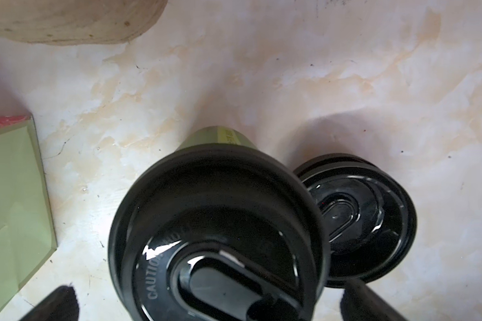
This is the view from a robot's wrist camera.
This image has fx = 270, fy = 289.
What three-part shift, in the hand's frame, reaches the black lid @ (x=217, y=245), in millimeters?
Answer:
right: 4 millimeters, up: 14 millimeters, forward: 8 millimeters
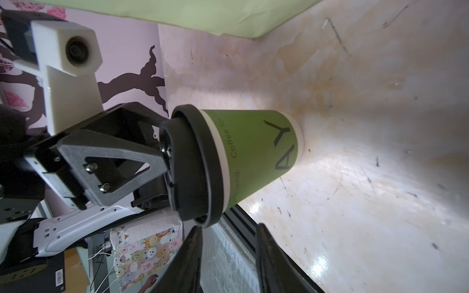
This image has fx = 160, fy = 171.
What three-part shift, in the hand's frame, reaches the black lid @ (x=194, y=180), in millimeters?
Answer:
left: 20 millimeters, up: 19 millimeters, forward: 20 millimeters
